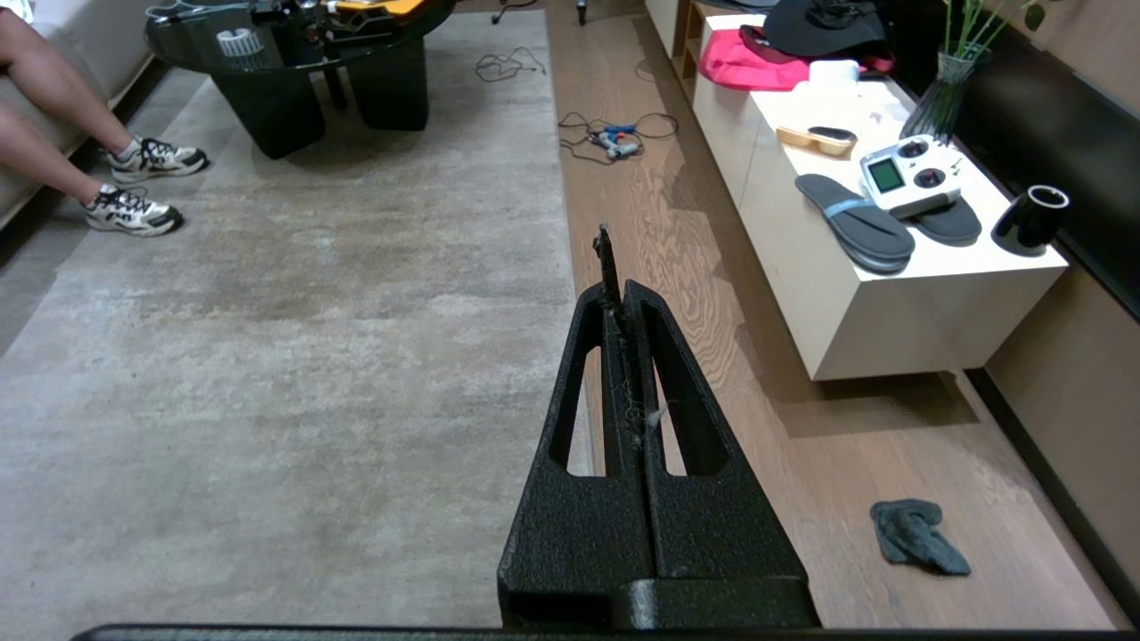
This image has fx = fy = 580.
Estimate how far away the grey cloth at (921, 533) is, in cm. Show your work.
Actual span ~ 11.8 cm
Edge pixels: (916, 564), (928, 502)
Apparent span = sqrt((928 - 916)**2 + (564 - 502)**2) = 63 px
Distance from the camera = focal length * actual span / apparent span = 580 * 11.8 / 63 = 108.6 cm
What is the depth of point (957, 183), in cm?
101.2
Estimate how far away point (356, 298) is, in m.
1.504
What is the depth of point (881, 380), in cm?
131.8
